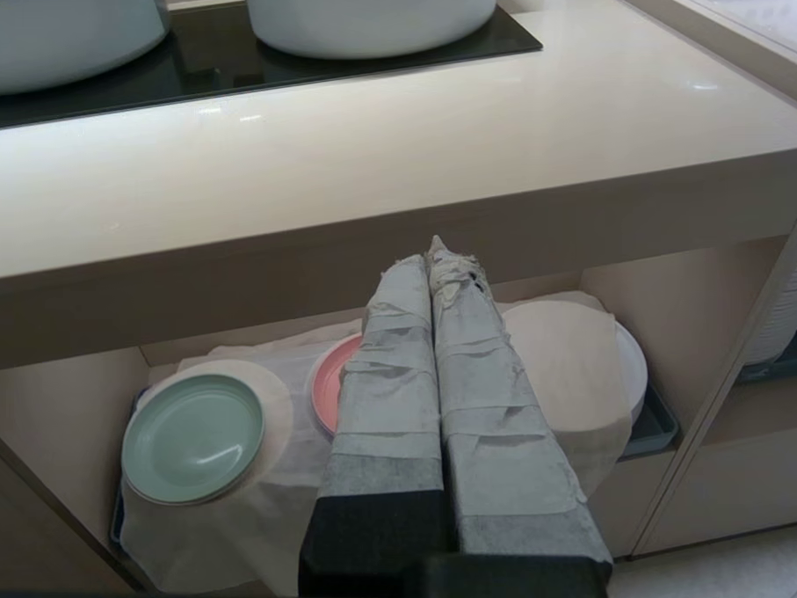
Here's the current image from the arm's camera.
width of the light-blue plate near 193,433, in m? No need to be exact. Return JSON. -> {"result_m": 0.19}
